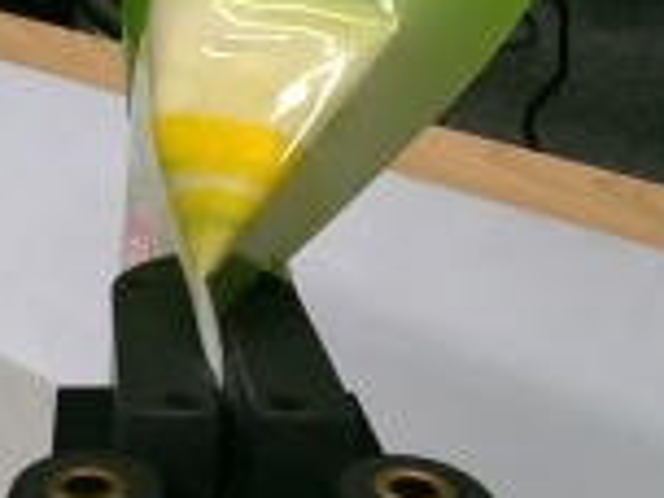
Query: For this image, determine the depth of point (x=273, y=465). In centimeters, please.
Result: Approximately 7.9 centimeters.
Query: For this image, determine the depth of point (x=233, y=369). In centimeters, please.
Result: Approximately 8.9 centimeters.
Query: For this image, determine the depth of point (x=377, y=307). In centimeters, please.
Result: Approximately 35.3 centimeters.
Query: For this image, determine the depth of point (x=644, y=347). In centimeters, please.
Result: Approximately 33.9 centimeters.
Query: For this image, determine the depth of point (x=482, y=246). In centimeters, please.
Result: Approximately 37.4 centimeters.
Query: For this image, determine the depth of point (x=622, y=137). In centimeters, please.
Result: Approximately 145.1 centimeters.
